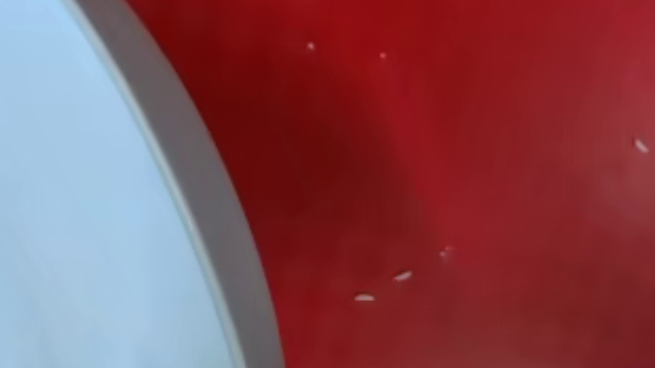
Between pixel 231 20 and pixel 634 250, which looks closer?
pixel 231 20

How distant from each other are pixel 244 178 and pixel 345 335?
75mm

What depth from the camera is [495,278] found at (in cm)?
27.2

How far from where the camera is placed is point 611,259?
0.913 feet

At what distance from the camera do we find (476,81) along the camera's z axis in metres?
0.246

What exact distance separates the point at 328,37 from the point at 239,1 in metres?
0.032

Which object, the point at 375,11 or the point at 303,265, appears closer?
the point at 375,11

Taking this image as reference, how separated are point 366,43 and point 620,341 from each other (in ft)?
0.542

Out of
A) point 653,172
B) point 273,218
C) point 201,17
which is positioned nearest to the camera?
point 201,17

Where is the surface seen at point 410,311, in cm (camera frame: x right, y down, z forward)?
(3.2, 4.9, 26.9)

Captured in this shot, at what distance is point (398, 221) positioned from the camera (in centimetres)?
25.7

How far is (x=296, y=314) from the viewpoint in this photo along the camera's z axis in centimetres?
26.0

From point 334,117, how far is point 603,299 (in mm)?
135

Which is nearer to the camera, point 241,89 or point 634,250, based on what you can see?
point 241,89

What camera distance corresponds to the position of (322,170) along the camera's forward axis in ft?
0.808

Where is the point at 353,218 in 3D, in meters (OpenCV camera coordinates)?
(0.009, 0.013, 0.254)

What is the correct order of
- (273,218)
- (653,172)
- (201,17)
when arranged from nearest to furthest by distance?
1. (201,17)
2. (273,218)
3. (653,172)

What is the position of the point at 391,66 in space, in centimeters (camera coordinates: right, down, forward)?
(2.2, -4.1, 23.9)

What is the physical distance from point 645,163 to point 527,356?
89 mm

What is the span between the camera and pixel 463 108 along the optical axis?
9.79 inches

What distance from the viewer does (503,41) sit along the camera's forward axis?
0.244m

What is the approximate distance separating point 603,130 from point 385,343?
0.377 feet

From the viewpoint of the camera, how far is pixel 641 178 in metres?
0.270
